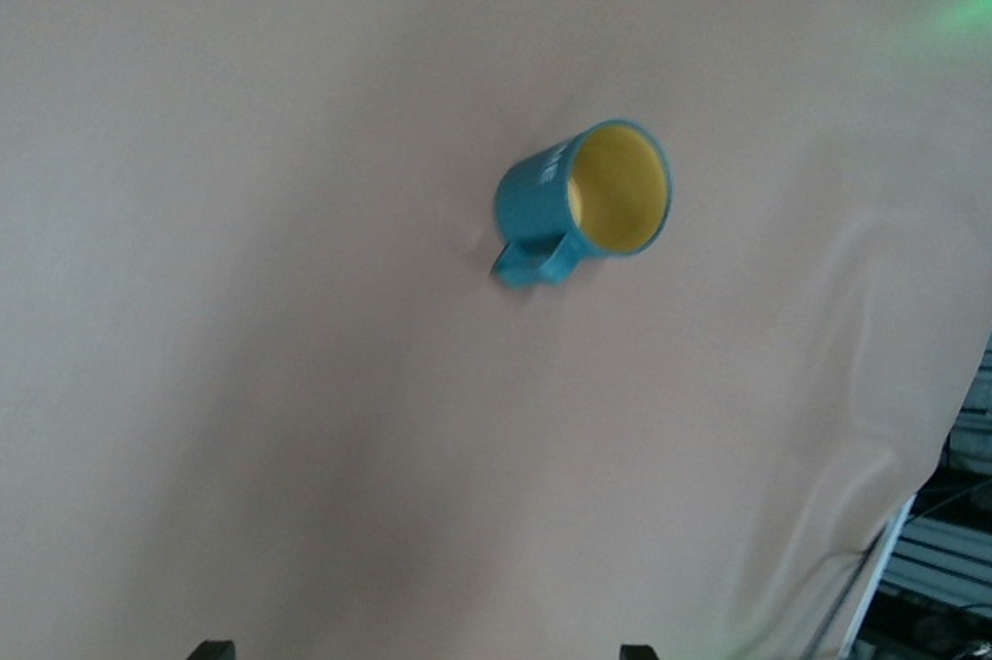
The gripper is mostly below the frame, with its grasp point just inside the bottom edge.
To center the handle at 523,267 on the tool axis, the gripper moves 4 cm to the right and 13 cm up.
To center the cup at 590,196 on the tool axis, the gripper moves 9 cm to the right and 18 cm up.
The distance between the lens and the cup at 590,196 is 45 cm.
